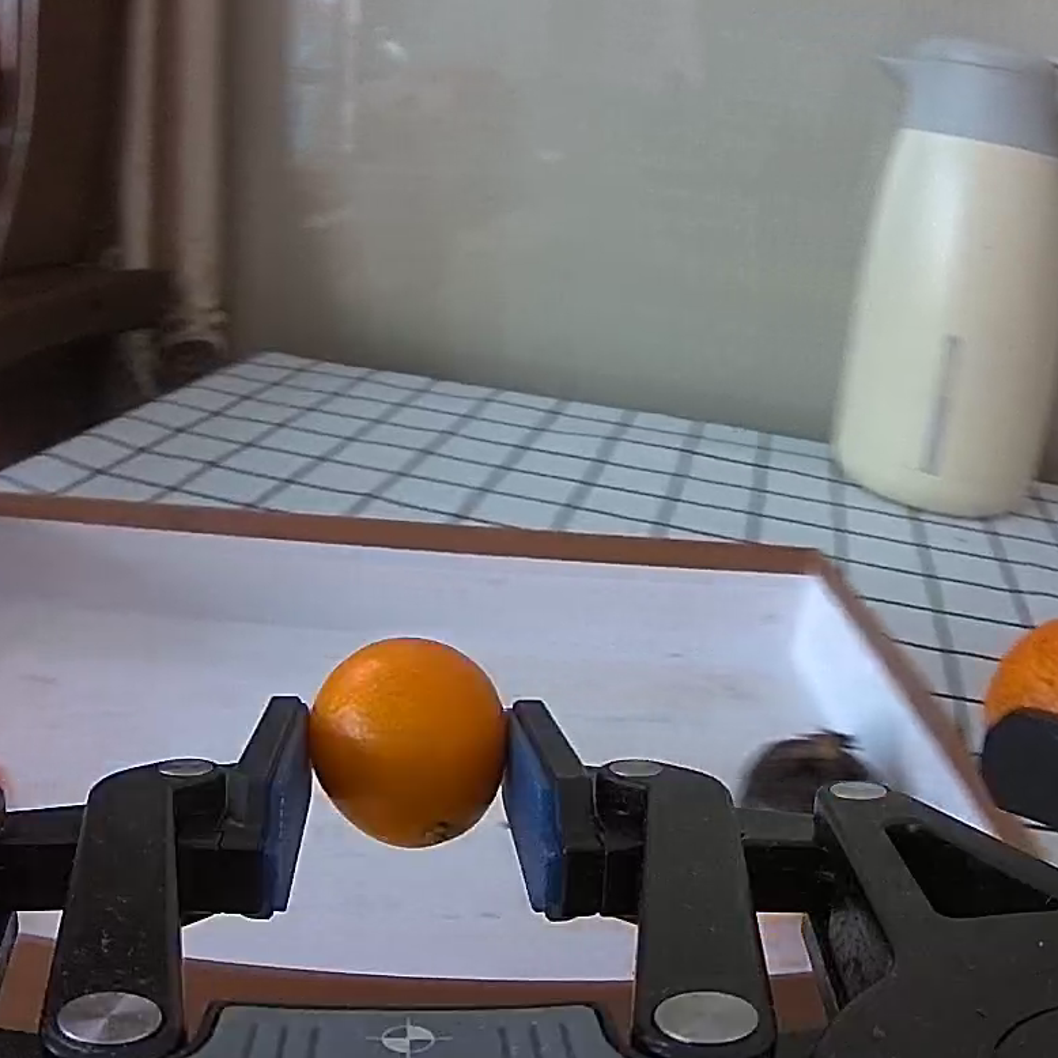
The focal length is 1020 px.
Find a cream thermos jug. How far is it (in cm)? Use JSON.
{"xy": [956, 329], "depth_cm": 50.8}
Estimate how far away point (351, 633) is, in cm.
38.2
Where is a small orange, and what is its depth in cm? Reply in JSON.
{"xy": [405, 721], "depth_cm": 13.6}
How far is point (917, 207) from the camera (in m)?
0.514
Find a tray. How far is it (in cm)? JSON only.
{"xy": [65, 635], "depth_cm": 36.2}
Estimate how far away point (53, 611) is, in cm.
37.6
